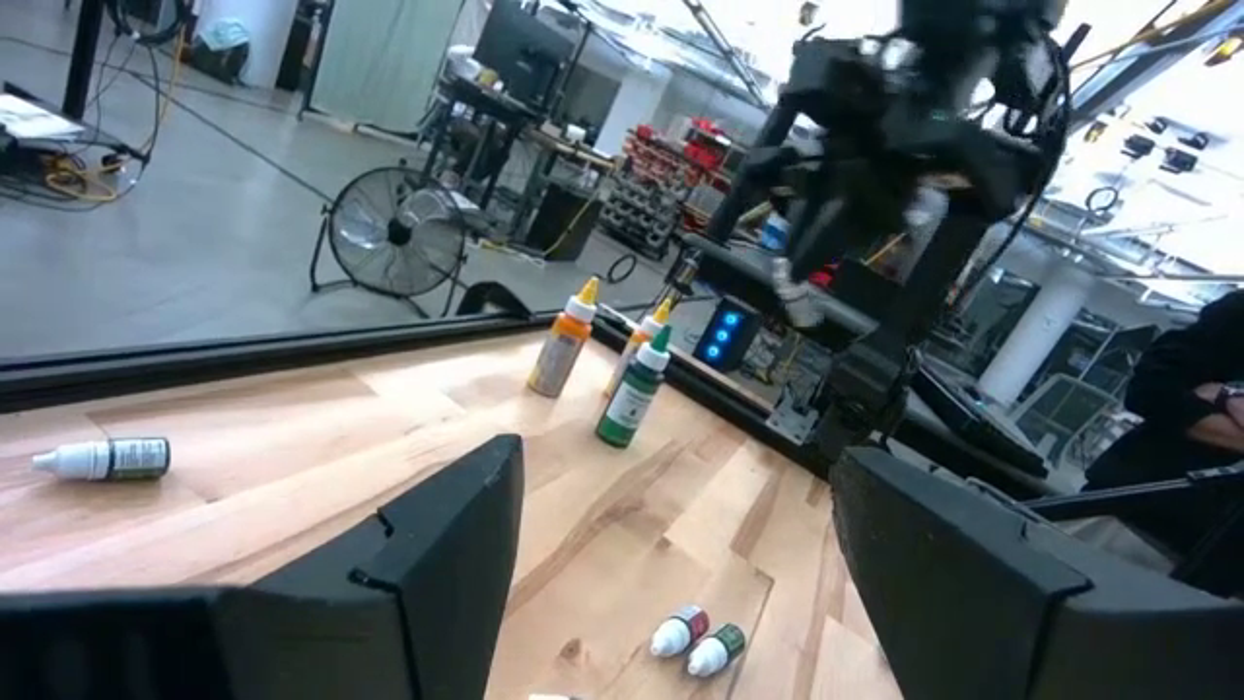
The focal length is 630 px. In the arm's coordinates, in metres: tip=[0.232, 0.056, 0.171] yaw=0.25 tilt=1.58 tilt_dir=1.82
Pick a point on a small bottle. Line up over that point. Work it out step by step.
Small bottle: pixel (109, 459)
Where the gripper would land: below the image
Error right in the image ≈ -0.197 m
Error up in the image ≈ 0.169 m
Image right, in the arm's axes = (cos(yaw), sin(yaw)) = (cos(0.25), sin(0.25)) = (0.969, 0.247)
Image up, in the arm's axes = (-sin(yaw), cos(yaw)) = (-0.247, 0.969)
Move = error right · image right + error up · image up = -0.197 · (0.969, 0.247) + 0.169 · (-0.247, 0.969) = (-0.233, 0.115) m
Goal = tip + move = (0.232, 0.056) + (-0.233, 0.115) = (-0.001, 0.171) m
Length of the move = √((-0.233)² + 0.115²) = 0.260 m
Already lined up (within 0.02 m)? 0.260 ≥ 0.02, so no
